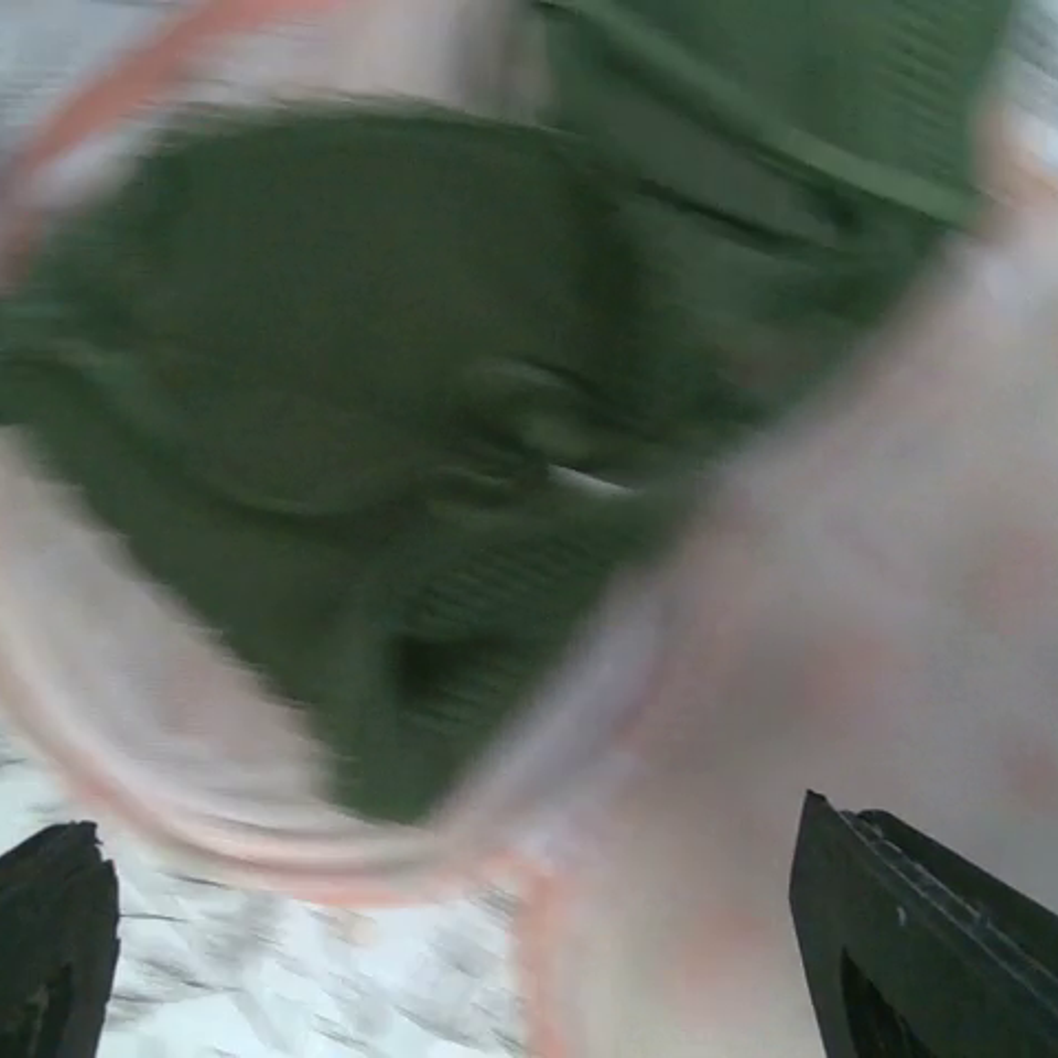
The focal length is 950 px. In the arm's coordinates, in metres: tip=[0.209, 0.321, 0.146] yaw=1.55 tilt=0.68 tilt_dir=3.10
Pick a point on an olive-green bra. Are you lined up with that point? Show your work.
Olive-green bra: pixel (395, 351)
Spot straight below the gripper: (475, 814)
Offset right in the picture ≈ -0.017 m
Offset up in the picture ≈ 0.099 m
Picture right, in the arm's axes = (cos(yaw), sin(yaw)) = (cos(1.55), sin(1.55)) = (0.021, 1.000)
Picture up, in the arm's axes = (-sin(yaw), cos(yaw)) = (-1.000, 0.021)
Move = offset right * picture right + offset up * picture up = -0.017 * (0.021, 1.000) + 0.099 * (-1.000, 0.021) = (-0.099, -0.015) m
Target = tip + move = (0.209, 0.321) + (-0.099, -0.015) = (0.110, 0.306) m
Distance to move = sqrt((-0.099)^2 + (-0.015)^2) = 0.100 m
Lined up (within 0.02 m)? 0.100 >= 0.02, so no
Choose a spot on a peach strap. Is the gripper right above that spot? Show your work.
Peach strap: pixel (150, 67)
Spot straight below the gripper: (475, 814)
Offset right in the picture ≈ -0.092 m
Offset up in the picture ≈ 0.206 m
Picture right, in the arm's axes = (cos(yaw), sin(yaw)) = (cos(1.55), sin(1.55)) = (0.021, 1.000)
Picture up, in the arm's axes = (-sin(yaw), cos(yaw)) = (-1.000, 0.021)
Move = offset right * picture right + offset up * picture up = -0.092 * (0.021, 1.000) + 0.206 * (-1.000, 0.021) = (-0.208, -0.088) m
Target = tip + move = (0.209, 0.321) + (-0.208, -0.088) = (0.001, 0.233) m
Distance to move = sqrt((-0.208)^2 + (-0.088)^2) = 0.226 m
Lined up (within 0.02 m)? 0.226 >= 0.02, so no
